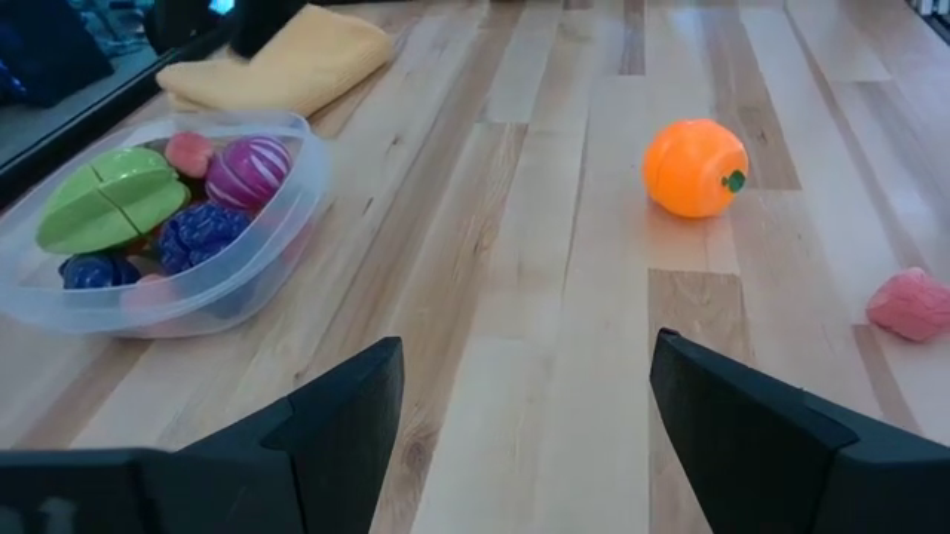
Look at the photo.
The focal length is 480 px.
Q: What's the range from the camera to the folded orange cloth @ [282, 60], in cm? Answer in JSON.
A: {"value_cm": 46.1}
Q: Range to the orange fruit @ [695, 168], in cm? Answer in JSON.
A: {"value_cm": 26.1}
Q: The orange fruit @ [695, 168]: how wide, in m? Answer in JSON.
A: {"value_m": 0.056}
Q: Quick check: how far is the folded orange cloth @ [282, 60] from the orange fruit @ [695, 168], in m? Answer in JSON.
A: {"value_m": 0.396}
